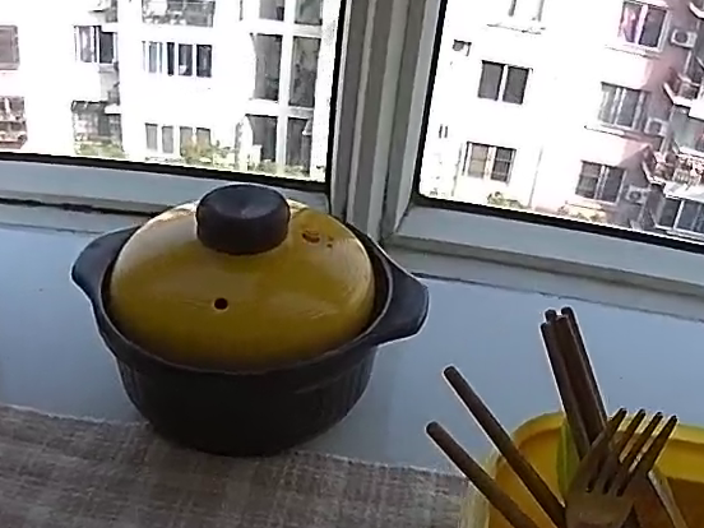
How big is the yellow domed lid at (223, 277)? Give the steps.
Actual size: about 14.2 cm
Opposite edges: (110, 277), (374, 277)
Size in the image = 374 - 110 = 264 px
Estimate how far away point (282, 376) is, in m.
0.366
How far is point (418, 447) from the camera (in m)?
0.447
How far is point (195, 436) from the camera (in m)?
0.398
